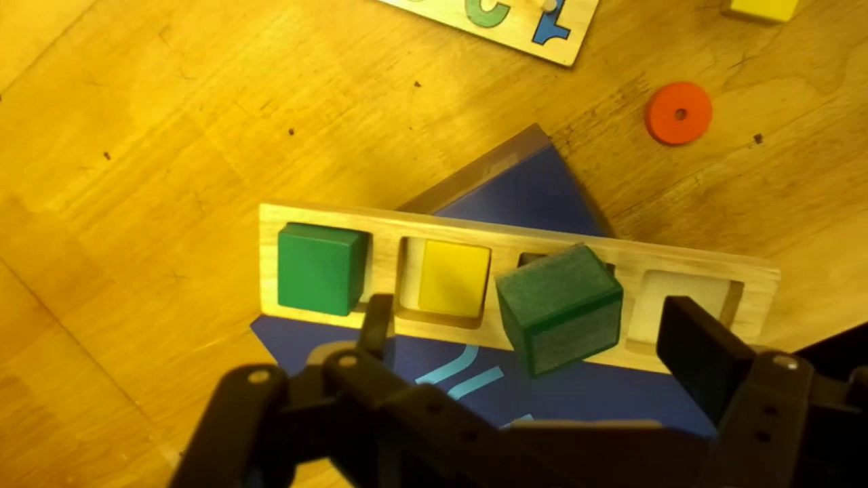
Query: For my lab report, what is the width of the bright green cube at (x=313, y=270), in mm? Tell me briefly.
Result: Looks like 37mm.
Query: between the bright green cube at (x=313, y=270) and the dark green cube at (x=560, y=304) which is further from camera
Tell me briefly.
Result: It's the bright green cube.
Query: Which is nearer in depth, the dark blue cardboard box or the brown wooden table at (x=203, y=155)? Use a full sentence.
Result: The dark blue cardboard box is closer to the camera.
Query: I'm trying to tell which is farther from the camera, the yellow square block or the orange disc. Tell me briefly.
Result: The orange disc is the farther one.
